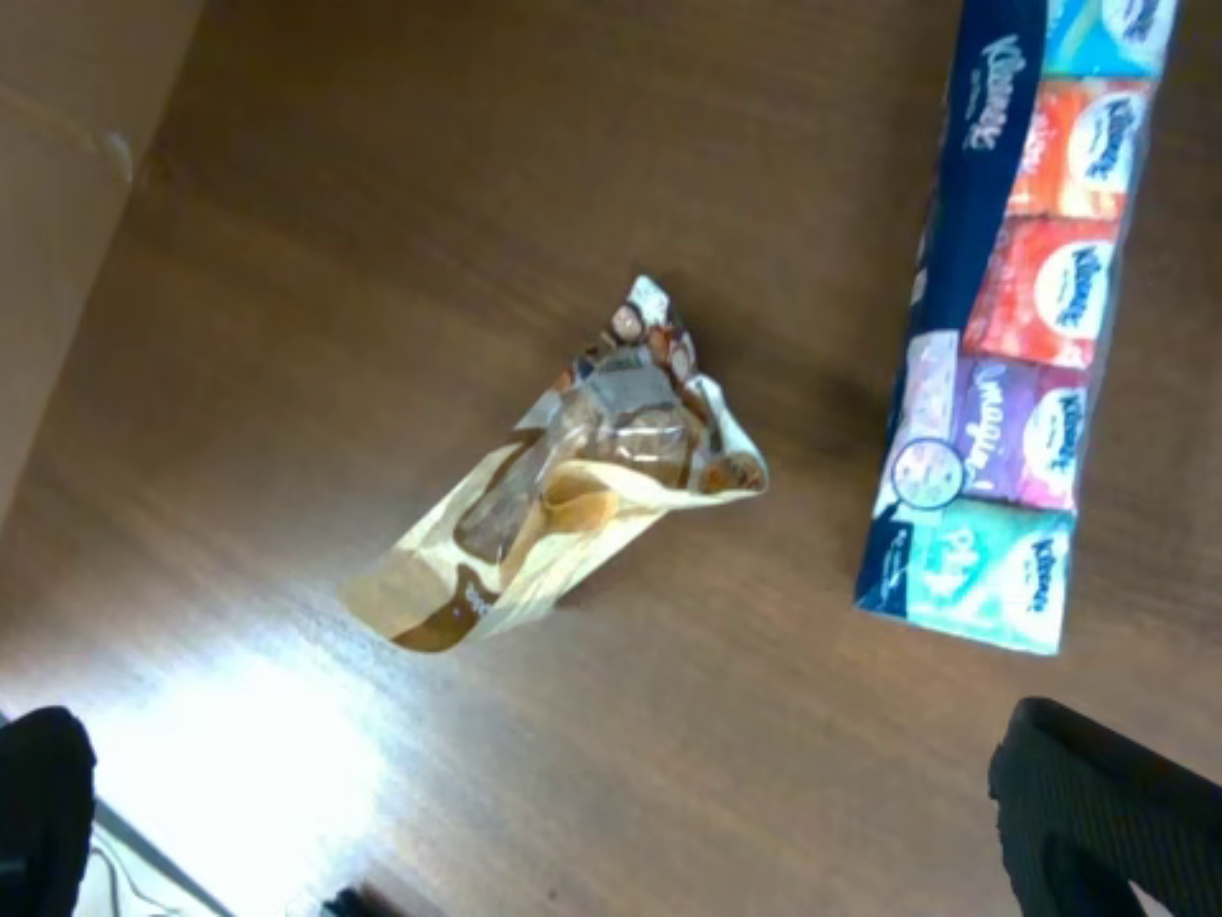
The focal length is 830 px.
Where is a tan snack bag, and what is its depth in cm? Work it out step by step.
Position in the image: (627, 449)
Endpoints: (450, 646), (707, 378)
Size in the image = √((707 - 450)² + (646 - 378)²) = 371 px
True size ≈ 17.3 cm
Depth = focal length · true size / size in the image = 830 · 17.3 / 371 = 38.7 cm
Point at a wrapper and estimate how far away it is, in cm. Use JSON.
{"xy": [1057, 62], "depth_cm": 30.6}
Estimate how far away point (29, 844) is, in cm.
8.1
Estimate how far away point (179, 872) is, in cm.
50.3
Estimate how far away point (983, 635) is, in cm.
30.9
